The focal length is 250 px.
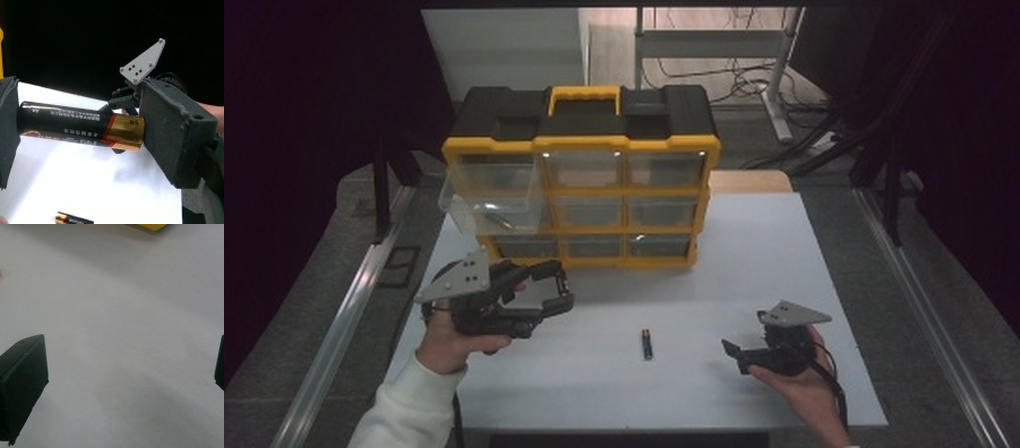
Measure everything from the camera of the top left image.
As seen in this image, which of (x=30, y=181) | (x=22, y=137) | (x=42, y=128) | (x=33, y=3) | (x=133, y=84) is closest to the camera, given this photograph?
(x=42, y=128)

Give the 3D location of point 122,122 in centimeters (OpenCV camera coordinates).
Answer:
(0.4, 0.5, 11.7)

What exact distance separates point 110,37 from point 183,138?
117.3 centimetres

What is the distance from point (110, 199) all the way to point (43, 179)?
0.346 ft

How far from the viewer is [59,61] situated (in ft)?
4.220

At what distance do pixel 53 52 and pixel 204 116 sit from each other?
1274mm

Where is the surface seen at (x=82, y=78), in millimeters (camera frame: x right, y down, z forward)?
(-163, -178, 1306)

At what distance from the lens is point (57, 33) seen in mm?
1230

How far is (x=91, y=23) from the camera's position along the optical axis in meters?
1.188

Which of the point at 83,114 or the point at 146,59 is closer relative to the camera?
the point at 83,114

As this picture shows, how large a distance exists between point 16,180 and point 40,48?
105.5cm

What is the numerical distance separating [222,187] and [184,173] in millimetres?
14

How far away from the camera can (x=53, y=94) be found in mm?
642

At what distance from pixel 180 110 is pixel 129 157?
14.80 inches

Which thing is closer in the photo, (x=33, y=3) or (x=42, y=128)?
(x=42, y=128)

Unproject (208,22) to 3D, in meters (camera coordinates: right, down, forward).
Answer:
(0.396, -0.378, 1.131)

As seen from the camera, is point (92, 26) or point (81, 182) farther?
point (92, 26)

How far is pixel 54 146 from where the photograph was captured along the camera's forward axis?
0.444 metres

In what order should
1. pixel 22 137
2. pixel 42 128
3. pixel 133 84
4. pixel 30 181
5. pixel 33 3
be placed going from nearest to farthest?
pixel 42 128
pixel 30 181
pixel 133 84
pixel 22 137
pixel 33 3

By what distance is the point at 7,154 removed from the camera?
9.0 cm

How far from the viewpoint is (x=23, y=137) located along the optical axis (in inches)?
17.65

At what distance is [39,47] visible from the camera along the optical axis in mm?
1274

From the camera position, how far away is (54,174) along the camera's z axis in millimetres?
380
